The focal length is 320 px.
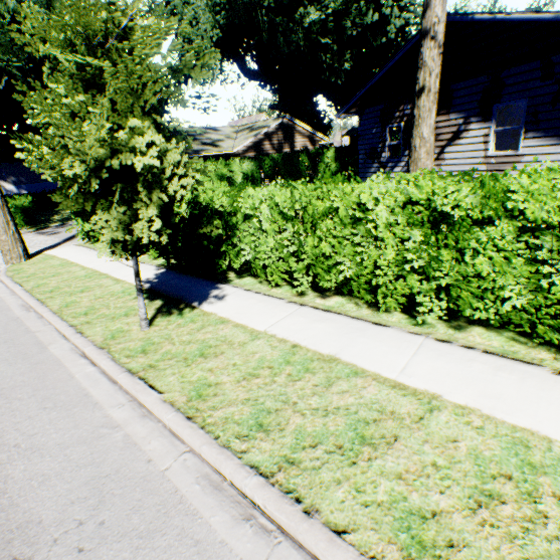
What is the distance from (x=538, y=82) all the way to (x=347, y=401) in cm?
1148

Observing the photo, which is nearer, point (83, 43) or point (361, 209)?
point (83, 43)

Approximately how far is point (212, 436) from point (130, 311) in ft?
14.1

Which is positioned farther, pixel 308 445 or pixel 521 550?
pixel 308 445

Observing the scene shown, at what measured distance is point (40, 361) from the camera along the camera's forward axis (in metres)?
5.42

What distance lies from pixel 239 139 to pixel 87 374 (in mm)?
22856

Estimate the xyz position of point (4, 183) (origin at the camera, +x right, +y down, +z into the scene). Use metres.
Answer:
(-42.23, -14.76, 47.06)

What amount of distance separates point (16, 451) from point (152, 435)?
1590 mm

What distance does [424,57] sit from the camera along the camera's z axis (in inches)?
351

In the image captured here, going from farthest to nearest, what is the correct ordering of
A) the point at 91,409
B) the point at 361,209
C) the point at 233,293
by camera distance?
the point at 233,293 > the point at 361,209 > the point at 91,409

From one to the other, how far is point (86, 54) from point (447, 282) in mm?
5450

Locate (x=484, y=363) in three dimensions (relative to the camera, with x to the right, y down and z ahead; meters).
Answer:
(2.54, 1.04, 4.17)

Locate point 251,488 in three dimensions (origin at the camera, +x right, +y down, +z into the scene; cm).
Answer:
(-26, 185, 286)

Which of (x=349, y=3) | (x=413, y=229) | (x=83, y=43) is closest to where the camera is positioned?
(x=83, y=43)

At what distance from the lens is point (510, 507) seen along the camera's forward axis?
8.43ft

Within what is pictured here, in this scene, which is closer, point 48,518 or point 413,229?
point 48,518

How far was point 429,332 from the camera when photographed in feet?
16.1

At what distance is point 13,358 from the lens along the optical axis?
5.60 metres

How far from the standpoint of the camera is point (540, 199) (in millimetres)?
3907

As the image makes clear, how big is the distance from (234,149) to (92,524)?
73.9ft

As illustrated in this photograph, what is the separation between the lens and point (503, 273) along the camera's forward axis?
4368 mm

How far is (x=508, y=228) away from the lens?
163 inches

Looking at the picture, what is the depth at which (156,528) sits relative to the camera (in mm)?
2712
